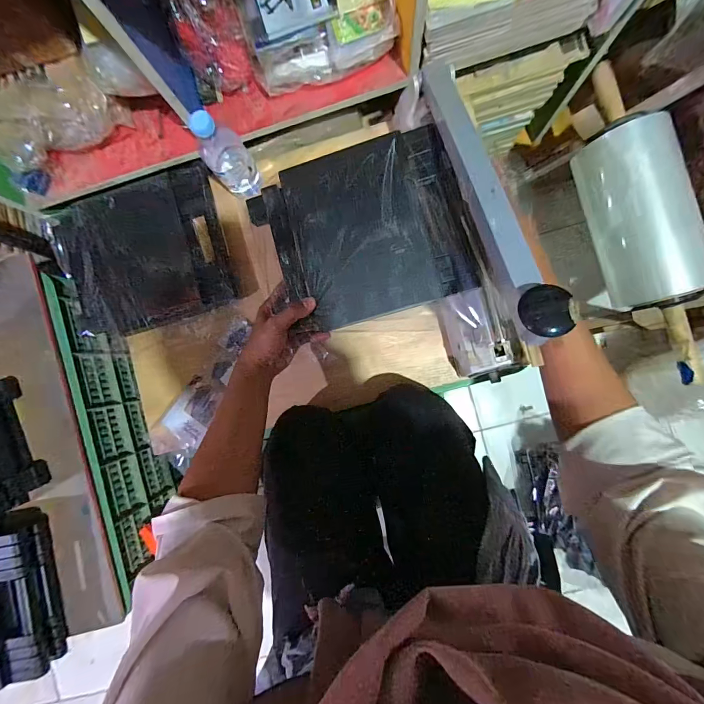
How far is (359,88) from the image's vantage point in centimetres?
49.5

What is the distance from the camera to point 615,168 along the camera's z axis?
563 mm

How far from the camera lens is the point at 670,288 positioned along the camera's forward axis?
54.7 cm

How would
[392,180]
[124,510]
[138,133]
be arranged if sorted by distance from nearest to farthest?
[392,180], [138,133], [124,510]

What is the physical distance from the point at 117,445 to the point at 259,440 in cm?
40.3

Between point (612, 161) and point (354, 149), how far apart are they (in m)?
0.440

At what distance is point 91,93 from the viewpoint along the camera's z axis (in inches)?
17.20

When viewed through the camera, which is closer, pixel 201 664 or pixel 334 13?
pixel 201 664

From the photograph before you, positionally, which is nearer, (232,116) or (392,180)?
(392,180)

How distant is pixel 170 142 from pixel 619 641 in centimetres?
67.7

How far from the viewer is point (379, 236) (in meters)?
0.432

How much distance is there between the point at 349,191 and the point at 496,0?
254mm

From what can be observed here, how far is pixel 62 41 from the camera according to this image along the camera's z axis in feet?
1.341

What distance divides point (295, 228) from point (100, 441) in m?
0.505

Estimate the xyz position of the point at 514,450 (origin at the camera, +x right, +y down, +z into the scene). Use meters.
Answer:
(0.373, 0.227, 0.801)

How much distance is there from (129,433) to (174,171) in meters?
0.486

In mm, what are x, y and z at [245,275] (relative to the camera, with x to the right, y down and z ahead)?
(-160, -116, 526)

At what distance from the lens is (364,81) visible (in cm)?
48.8

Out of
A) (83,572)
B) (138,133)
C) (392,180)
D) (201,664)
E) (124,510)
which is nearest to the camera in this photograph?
(201,664)

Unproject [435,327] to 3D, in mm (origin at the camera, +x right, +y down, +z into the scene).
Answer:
(124, -36, 514)

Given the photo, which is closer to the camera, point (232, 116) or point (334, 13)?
point (334, 13)

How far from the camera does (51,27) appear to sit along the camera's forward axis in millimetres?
391

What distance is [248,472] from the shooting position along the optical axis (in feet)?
1.253
